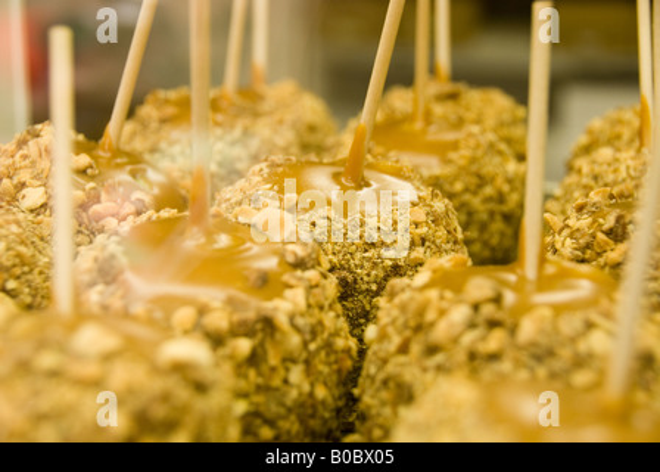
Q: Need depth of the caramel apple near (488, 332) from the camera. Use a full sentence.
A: Looking through the camera, the caramel apple near (488, 332) is about 30.6 cm away.
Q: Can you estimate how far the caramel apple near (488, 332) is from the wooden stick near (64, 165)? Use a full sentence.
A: distance from the wooden stick near (64, 165) to the caramel apple near (488, 332) is roughly 13.6 cm
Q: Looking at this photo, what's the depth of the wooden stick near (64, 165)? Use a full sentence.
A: Along the camera's viewing axis, the wooden stick near (64, 165) is 30.0 cm out.
